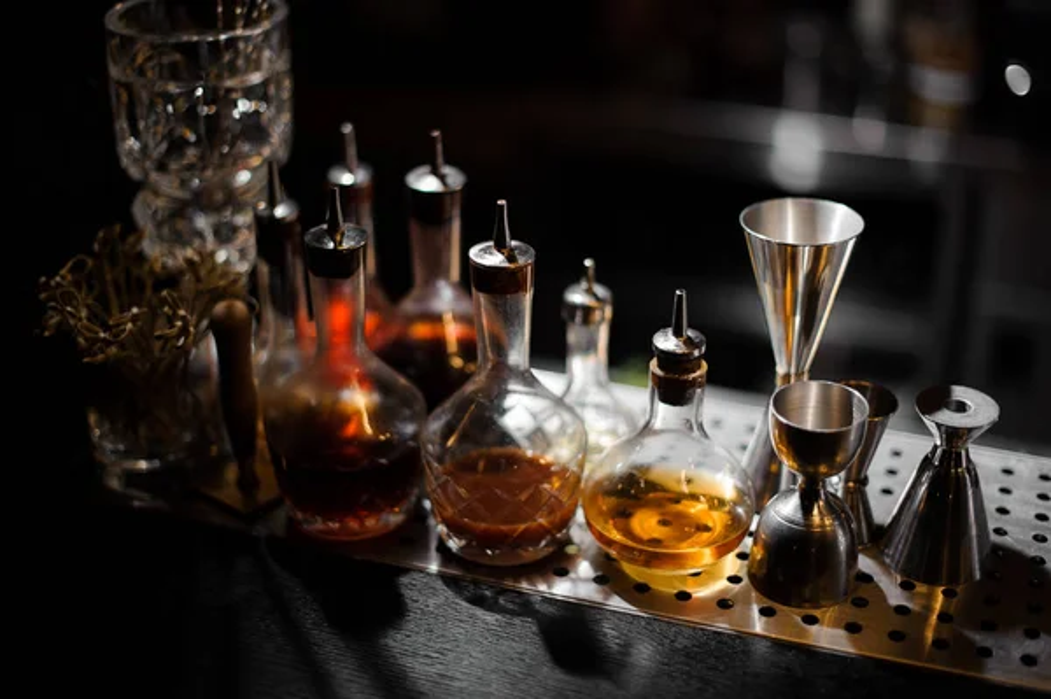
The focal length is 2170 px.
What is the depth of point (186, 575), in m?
0.91
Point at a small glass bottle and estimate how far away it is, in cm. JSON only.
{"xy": [503, 428], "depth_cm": 89.7}
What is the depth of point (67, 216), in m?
1.12
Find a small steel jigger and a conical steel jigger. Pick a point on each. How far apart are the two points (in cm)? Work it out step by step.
Small steel jigger: at (808, 510), depth ≈ 85.4 cm
Conical steel jigger: at (794, 296), depth ≈ 87.5 cm
Gap across the image ≈ 8.5 cm
Depth gap = 87.5 − 85.4 = 2.1 cm
Total distance = √(gap across the image² + depth gap²) = √(8.5² + 2.1²) = 8.8 cm
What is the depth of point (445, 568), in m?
0.90
